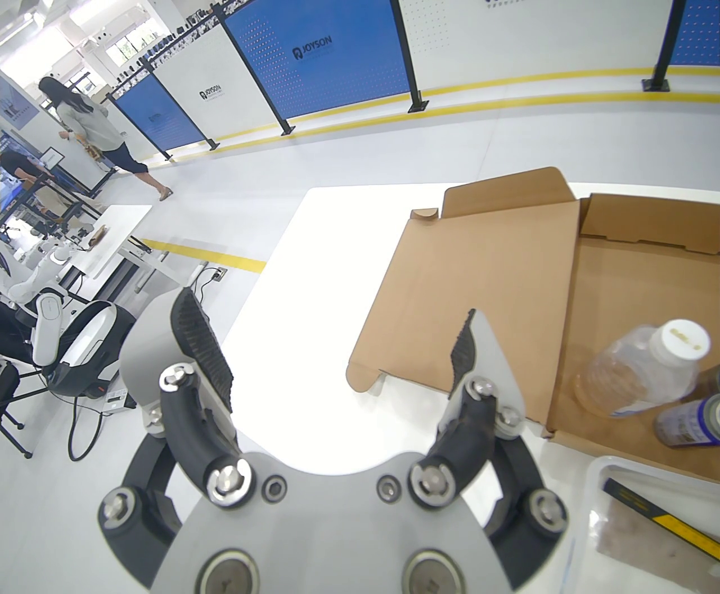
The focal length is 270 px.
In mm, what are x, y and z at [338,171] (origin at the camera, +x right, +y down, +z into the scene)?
(-15, -1009, 2102)

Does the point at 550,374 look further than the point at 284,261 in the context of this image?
No

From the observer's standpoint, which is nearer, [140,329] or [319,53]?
[140,329]

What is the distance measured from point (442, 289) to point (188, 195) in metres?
3.515

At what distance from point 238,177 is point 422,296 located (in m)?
2.919

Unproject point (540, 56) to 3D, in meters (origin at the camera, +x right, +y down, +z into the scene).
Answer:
(1.247, -1.513, 1.522)

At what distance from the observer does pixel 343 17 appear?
1789 mm

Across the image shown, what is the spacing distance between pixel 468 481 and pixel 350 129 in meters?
2.746

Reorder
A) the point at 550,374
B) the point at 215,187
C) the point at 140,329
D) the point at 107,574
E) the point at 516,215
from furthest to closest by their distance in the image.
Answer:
the point at 215,187 → the point at 107,574 → the point at 516,215 → the point at 550,374 → the point at 140,329

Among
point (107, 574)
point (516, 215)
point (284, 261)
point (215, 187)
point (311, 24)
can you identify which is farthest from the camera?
point (215, 187)

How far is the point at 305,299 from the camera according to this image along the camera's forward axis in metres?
0.560

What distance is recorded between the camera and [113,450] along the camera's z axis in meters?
1.569

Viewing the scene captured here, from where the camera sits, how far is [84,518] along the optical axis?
142.4cm

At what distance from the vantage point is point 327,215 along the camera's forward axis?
2.133 ft

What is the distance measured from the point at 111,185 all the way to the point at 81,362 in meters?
4.973

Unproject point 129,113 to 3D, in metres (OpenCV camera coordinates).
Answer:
(-3.068, -2.703, 3.643)

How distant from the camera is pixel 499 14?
56.02 inches

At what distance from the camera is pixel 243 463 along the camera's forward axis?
0.200ft

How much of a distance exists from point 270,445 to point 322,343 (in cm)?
19.1

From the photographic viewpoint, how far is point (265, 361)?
53.2 centimetres

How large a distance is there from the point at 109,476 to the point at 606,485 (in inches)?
88.16

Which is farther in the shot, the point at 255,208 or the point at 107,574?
the point at 255,208

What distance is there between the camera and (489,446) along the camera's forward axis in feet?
0.235
